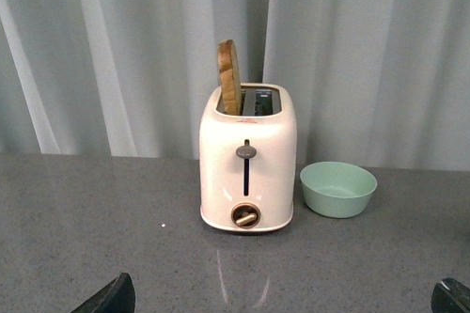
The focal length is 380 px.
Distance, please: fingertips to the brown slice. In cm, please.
44.3 centimeters
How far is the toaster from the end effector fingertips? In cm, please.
35.0 centimeters
